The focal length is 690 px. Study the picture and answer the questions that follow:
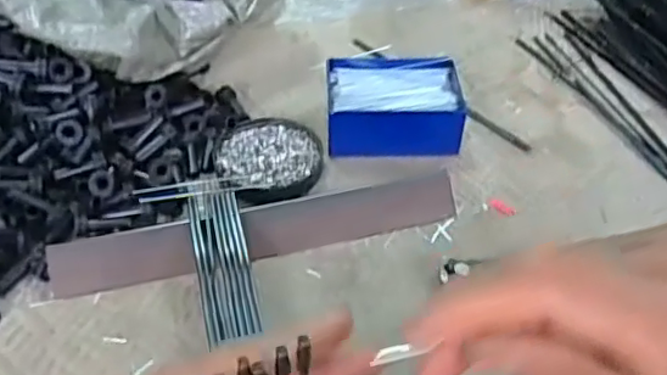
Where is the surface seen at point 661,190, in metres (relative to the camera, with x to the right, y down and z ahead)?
(0.260, 0.002, 0.547)

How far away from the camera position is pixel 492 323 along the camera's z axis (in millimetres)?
168

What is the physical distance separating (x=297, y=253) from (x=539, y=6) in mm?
450

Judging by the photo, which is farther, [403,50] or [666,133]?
[403,50]

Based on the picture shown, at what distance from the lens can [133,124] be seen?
551mm

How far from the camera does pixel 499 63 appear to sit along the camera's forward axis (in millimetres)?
687

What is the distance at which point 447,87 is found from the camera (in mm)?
571

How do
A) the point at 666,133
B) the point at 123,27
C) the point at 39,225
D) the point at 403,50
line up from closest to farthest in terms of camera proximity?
the point at 39,225
the point at 123,27
the point at 666,133
the point at 403,50

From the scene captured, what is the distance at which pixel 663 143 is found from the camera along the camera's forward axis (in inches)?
23.35

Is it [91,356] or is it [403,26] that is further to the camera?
[403,26]

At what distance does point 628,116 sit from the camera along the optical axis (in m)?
0.614

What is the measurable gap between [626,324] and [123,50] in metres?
0.466

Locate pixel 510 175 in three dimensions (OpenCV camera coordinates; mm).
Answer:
(143, -9, 556)

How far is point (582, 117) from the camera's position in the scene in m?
0.615

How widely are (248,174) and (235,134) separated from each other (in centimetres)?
4.8

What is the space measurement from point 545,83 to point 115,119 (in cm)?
39.1

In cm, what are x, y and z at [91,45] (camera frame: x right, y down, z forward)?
(-18.4, -10.8, 53.3)

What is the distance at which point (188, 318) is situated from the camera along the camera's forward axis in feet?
1.476

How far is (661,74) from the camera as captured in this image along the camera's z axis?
64.7 cm

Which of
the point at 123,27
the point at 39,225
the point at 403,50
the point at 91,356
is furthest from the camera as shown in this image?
the point at 403,50

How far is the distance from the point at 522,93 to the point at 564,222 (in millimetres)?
168

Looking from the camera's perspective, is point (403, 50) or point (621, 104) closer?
point (621, 104)

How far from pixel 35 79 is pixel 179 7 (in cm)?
12.8
